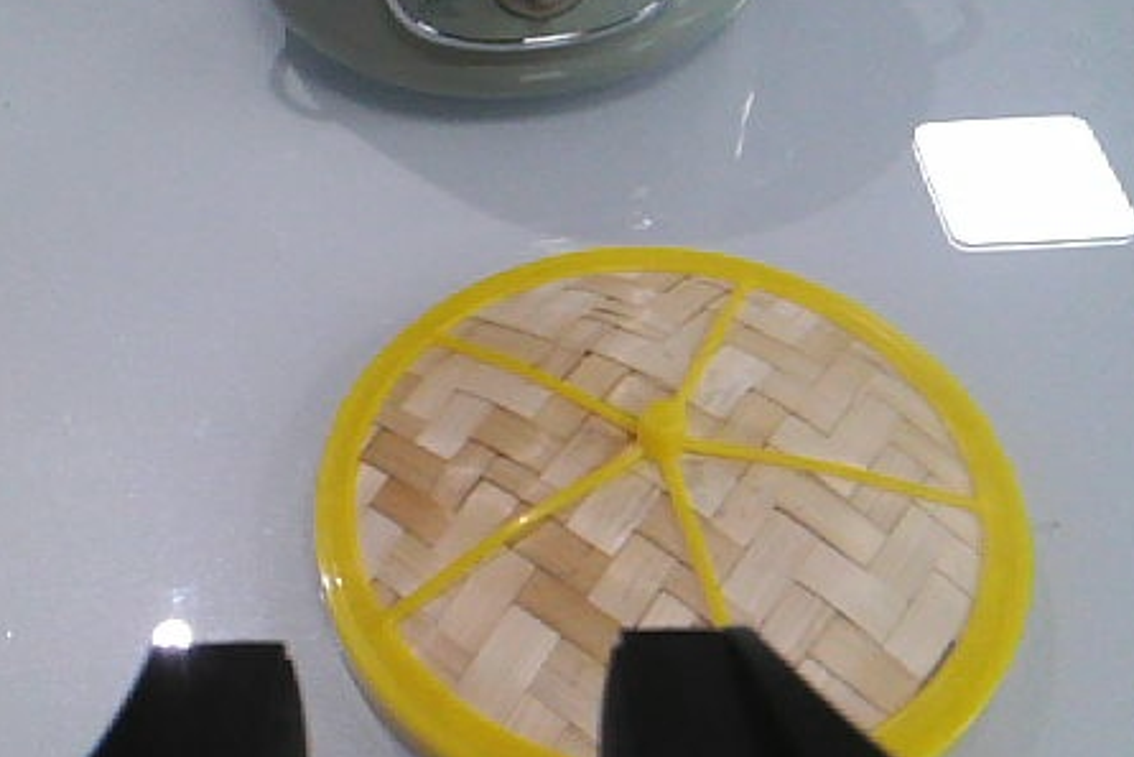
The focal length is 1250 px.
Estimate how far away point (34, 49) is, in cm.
61.3
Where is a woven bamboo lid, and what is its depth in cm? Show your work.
Position in the image: (610, 442)
Edges: (331, 600), (1003, 454)
Size in the image = √((1003 − 331)² + (600 − 454)²) = 688 px
Real size ≈ 21.8 cm
Distance = focal length × real size ÷ size in the image = 1250 × 21.8 ÷ 688 = 39.6 cm
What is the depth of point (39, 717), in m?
0.381
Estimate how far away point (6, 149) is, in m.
0.565
